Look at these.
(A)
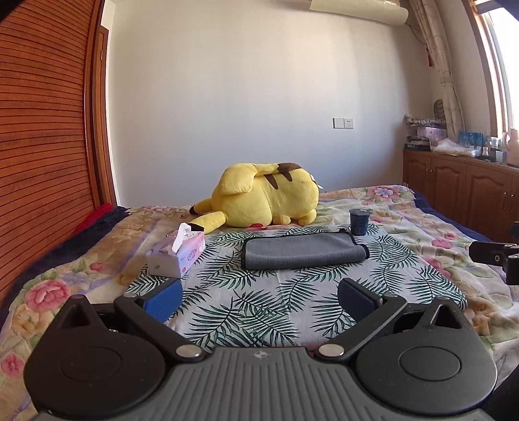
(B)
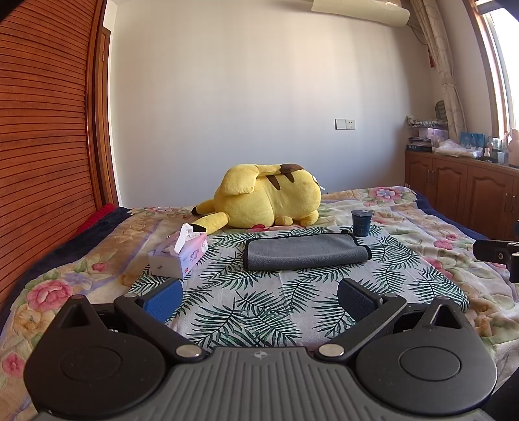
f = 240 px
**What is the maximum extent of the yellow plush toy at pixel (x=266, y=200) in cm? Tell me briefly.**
37.5 cm end to end.

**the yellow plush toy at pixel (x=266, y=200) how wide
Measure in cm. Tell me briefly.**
20.9 cm or so.

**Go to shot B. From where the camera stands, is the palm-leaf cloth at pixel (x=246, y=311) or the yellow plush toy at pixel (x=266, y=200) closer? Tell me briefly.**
The palm-leaf cloth is closer.

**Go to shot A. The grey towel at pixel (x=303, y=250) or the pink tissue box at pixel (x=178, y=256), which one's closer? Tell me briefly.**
The pink tissue box is nearer the lens.

